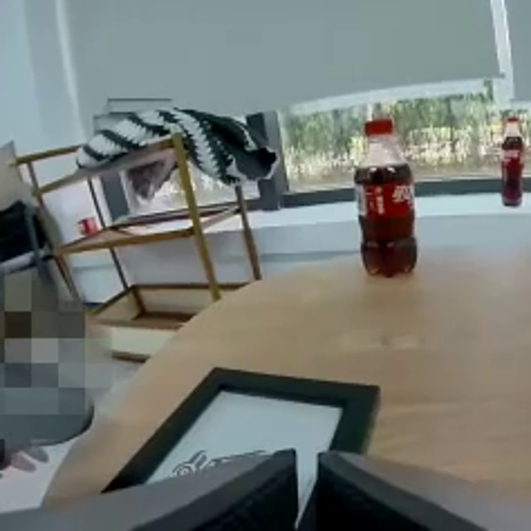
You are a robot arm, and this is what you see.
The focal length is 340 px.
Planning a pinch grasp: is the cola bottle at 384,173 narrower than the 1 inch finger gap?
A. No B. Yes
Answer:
A. No
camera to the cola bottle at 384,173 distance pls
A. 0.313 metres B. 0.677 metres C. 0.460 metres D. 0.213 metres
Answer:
A. 0.313 metres
